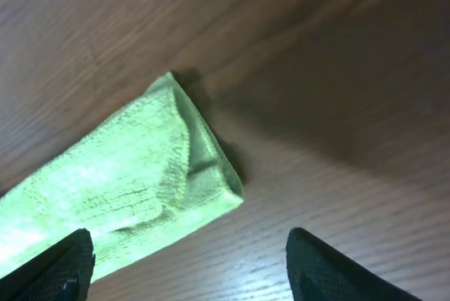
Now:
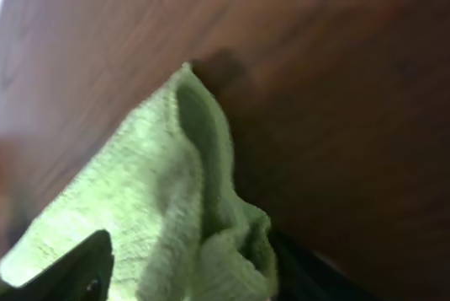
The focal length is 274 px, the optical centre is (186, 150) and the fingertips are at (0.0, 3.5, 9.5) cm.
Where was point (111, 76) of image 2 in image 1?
[98, 68]
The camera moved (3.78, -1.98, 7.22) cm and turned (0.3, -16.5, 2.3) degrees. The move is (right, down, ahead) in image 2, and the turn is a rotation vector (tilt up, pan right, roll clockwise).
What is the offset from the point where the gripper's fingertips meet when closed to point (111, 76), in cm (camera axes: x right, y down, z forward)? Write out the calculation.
Match in image 1: (98, 68)
Lens distortion: small
Corrected for the turn = (98, 68) rotated by (-0.3, 16.5, -2.3) degrees = (177, 75)
Parallax in x = 177 − 111 = 66 px
Pixels from centre = 177 − 186 = -9 px
Depth = (focal length × move right − pixels from centre × move ahead) ÷ parallax = (274 × 3.78 − (-9) × 7.22) ÷ 66 = (1035.72 − (-64.98)) ÷ 66 = 1100.7 ÷ 66 = 16.7 cm
Right of the camera = (x − centre x) × depth ÷ focal length = (111 − 186) × 16.7 ÷ 274 = -4.6 cm
Down from the camera = (y − centre y) × depth ÷ focal length = (76 − 150) × 16.7 ÷ 274 = -4.5 cm
From the fingertips = (right, down, depth) − fingertips = (-4.6, -4.5, 16.7) − (0.0, 3.5, 9.5) = (-4.6, -8.0, 7.2) cm
Would closing now pinch that exact spot? no
